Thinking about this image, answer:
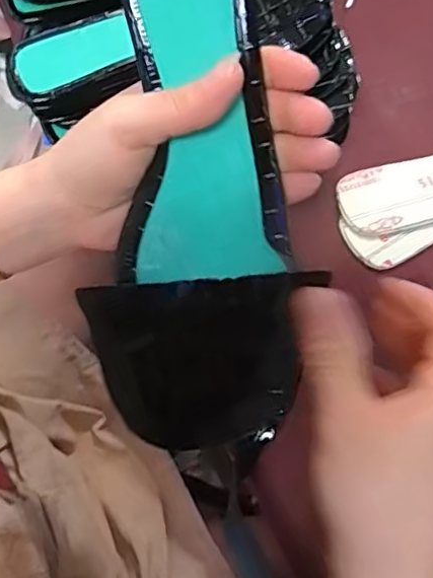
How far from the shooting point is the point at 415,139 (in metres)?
0.52

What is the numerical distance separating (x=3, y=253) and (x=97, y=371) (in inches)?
11.89

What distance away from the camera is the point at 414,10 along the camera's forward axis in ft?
1.86

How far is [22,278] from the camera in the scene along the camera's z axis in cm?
53.1

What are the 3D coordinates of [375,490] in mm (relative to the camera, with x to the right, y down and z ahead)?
(58, 72, 243)

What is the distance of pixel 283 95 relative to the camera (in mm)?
257

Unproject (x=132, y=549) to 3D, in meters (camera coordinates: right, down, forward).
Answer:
(-0.070, 0.202, 0.515)

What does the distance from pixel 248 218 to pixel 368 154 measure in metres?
0.27

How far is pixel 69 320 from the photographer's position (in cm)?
55.1

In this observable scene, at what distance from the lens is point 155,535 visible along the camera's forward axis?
50.9 centimetres

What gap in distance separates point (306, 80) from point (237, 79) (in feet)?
0.10

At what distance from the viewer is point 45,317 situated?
0.54 metres

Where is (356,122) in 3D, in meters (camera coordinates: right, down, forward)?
(0.123, -0.150, 0.525)

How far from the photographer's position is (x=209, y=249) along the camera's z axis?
0.28 m

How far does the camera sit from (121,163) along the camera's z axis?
0.862 ft
